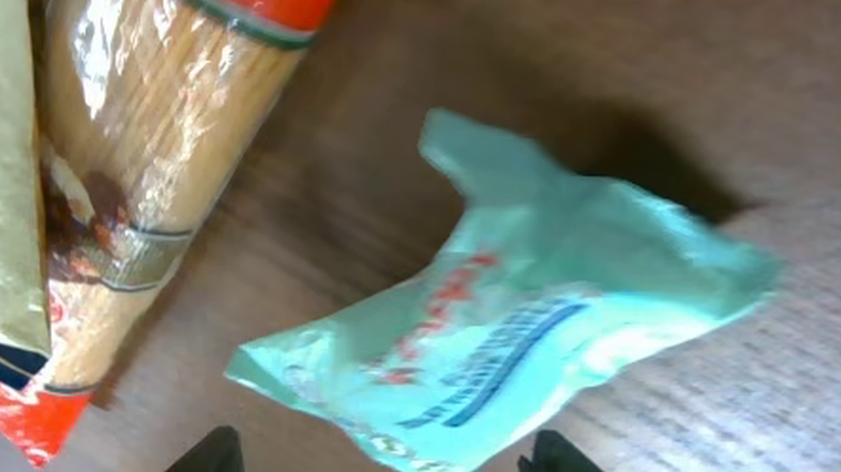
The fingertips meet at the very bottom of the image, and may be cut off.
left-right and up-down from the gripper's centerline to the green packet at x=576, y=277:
right: 4 centimeters, up: 1 centimeter
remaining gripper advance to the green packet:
3 centimeters
